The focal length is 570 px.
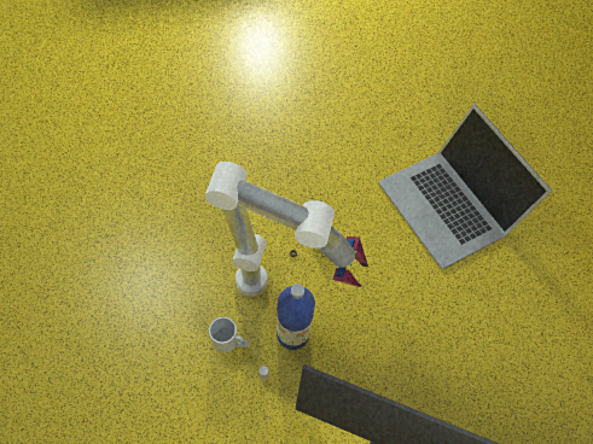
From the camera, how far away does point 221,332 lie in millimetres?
1512

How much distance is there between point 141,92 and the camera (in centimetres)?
191.3

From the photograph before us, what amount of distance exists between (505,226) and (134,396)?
1.133 metres

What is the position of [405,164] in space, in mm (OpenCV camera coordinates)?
(341, -179, 1807)

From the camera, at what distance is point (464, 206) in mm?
1724

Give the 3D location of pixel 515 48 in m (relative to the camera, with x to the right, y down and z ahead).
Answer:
(0.775, -0.613, 2.069)

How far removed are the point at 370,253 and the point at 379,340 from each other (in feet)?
0.851

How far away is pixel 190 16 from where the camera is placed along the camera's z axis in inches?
82.51

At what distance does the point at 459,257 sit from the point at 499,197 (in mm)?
211

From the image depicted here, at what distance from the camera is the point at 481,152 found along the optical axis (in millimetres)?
1681

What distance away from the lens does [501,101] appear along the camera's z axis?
76.64 inches

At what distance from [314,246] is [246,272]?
33.7 centimetres

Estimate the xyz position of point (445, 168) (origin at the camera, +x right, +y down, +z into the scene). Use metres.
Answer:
(0.461, -0.166, 1.791)

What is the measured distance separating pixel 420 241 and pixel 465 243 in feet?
0.418

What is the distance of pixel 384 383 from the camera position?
4.814 ft

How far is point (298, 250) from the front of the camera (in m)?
1.646

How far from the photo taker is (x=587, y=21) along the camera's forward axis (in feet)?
7.055
